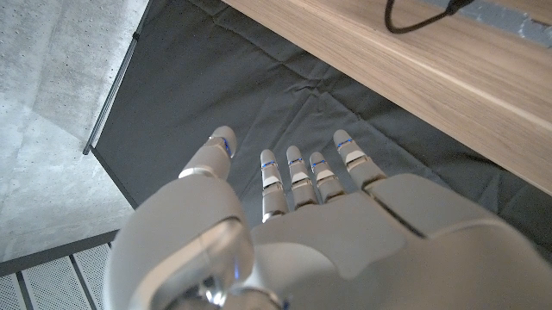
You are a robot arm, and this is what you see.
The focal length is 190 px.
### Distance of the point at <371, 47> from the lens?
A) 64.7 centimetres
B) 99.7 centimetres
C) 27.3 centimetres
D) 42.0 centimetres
C) 27.3 centimetres

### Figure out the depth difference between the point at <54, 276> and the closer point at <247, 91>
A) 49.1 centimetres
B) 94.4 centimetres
A) 49.1 centimetres

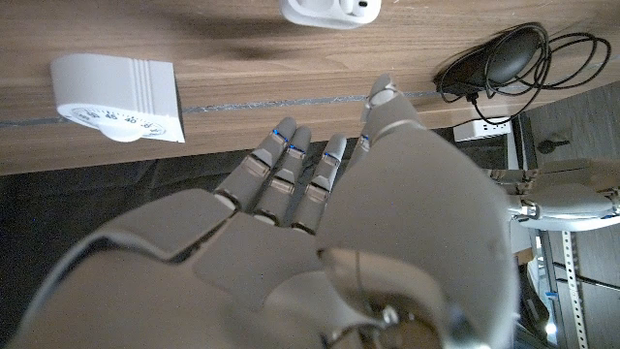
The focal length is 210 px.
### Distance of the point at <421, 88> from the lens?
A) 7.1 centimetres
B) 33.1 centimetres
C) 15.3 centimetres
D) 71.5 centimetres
B) 33.1 centimetres

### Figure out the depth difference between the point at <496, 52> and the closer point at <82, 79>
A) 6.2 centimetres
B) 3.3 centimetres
A) 6.2 centimetres

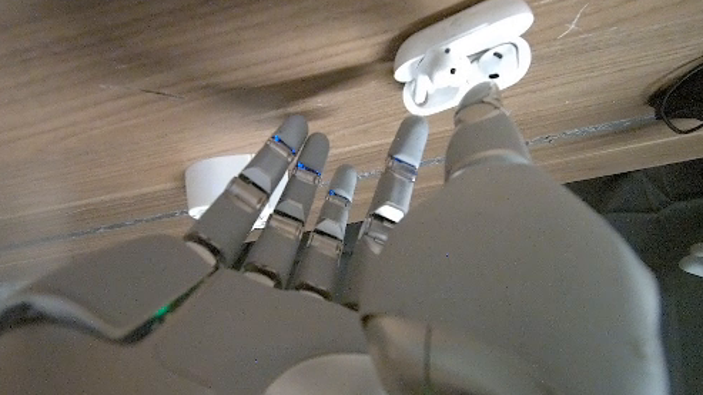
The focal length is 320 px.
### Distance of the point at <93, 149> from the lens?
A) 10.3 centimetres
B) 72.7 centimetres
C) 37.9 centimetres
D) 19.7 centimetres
D) 19.7 centimetres

